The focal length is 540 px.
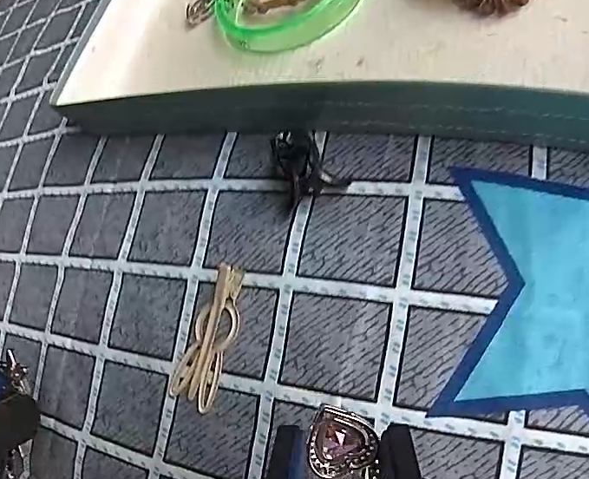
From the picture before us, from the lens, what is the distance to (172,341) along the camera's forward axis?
21.0 cm

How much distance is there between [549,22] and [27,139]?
0.304 m

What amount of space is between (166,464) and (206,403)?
3.1 centimetres

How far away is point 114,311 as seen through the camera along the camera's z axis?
228 mm

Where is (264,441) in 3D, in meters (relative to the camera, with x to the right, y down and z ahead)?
(-0.011, 0.071, 0.179)

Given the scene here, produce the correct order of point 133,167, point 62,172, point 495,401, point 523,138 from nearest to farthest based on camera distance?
point 495,401
point 523,138
point 133,167
point 62,172

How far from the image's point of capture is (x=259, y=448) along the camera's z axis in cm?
17.9

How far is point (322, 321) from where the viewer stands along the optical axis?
185 millimetres

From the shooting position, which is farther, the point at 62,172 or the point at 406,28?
the point at 62,172

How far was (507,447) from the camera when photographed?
0.474 feet

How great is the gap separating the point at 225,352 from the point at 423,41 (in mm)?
147

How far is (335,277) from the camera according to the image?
0.188 metres

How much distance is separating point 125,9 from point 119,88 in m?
0.050

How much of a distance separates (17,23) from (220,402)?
39.5 centimetres

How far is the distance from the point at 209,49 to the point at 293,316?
148mm

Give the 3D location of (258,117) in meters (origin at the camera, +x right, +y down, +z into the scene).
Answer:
(-0.015, -0.050, 0.213)

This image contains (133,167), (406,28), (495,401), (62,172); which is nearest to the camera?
(495,401)

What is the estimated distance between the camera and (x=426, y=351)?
0.546ft

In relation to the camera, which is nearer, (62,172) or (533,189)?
(533,189)

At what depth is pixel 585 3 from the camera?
0.595ft

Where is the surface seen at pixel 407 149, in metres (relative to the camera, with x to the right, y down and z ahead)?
(0.042, -0.034, 0.195)

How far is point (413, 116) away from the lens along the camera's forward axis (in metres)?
0.181

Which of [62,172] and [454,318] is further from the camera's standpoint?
[62,172]
